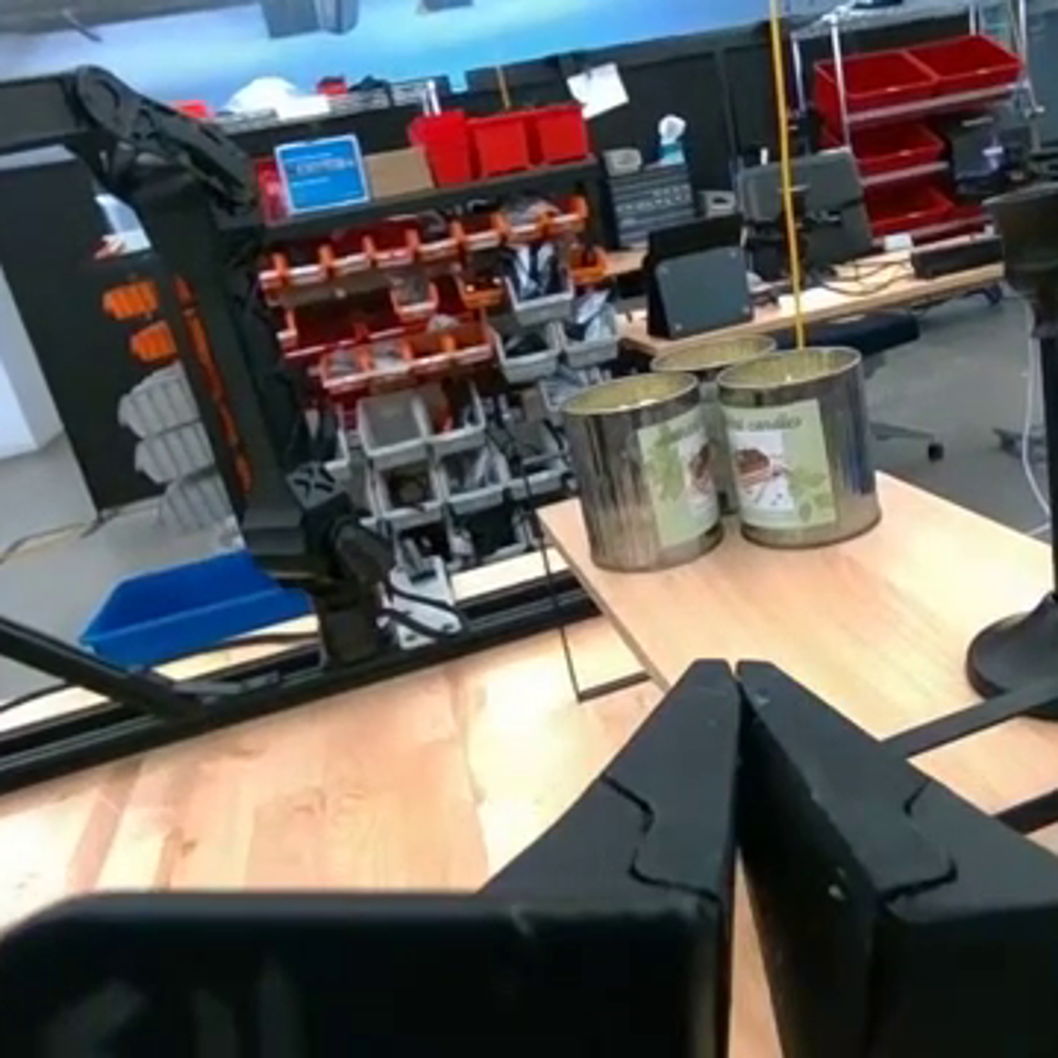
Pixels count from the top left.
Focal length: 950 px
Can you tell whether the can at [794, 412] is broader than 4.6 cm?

Yes.

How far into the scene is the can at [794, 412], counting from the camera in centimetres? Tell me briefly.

The range from the camera to the can at [794, 412] is 47.6 cm.

